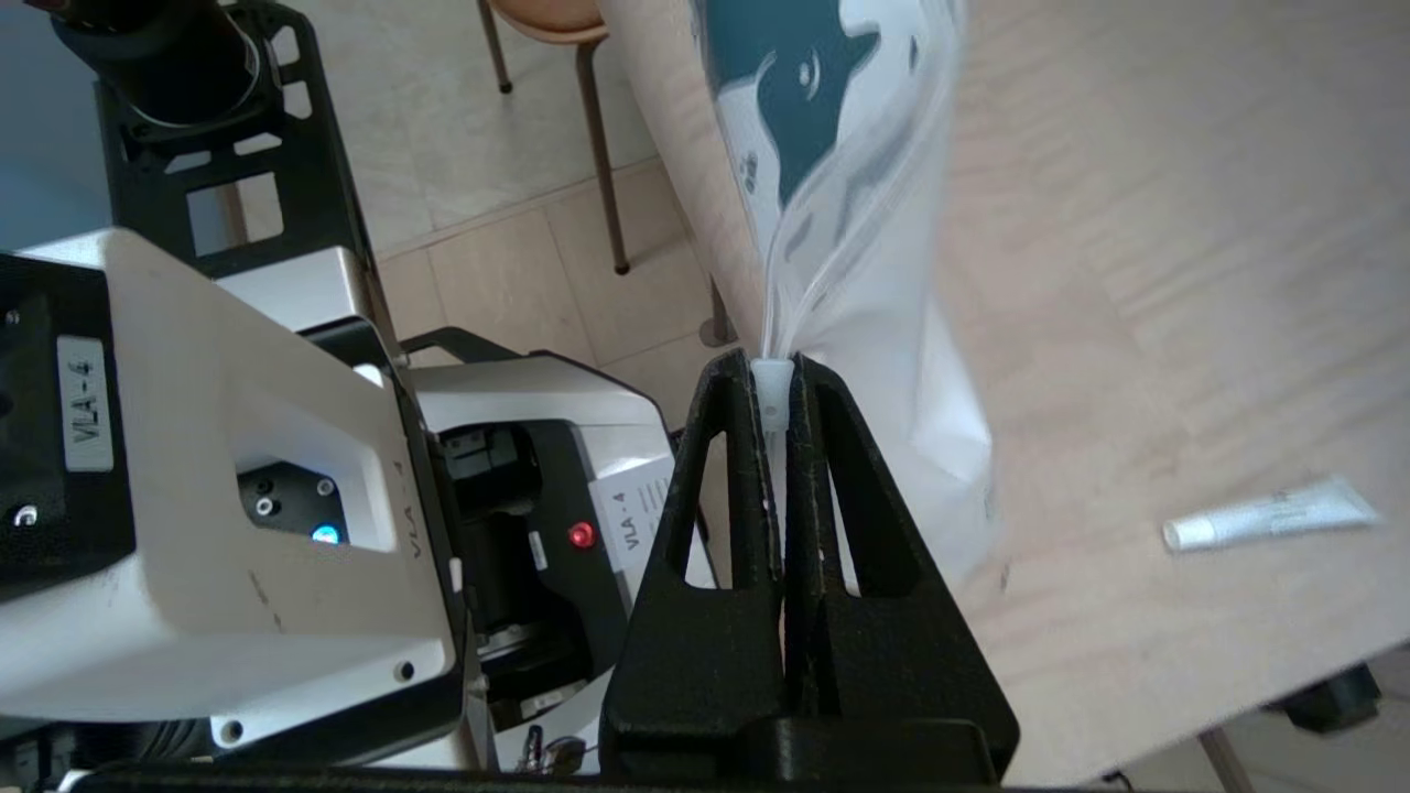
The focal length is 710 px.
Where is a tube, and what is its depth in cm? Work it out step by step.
Pixel: (1314, 508)
Edge pixels: (1163, 529), (1363, 499)
Apparent size = √((1363 - 1163)² + (529 - 499)²) = 202 px
True size ≈ 7.2 cm
Distance from the camera = focal length × true size / apparent size = 710 × 7.2 / 202 = 25.3 cm
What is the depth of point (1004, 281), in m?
0.280
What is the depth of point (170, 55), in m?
0.434
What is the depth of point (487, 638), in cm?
74.7
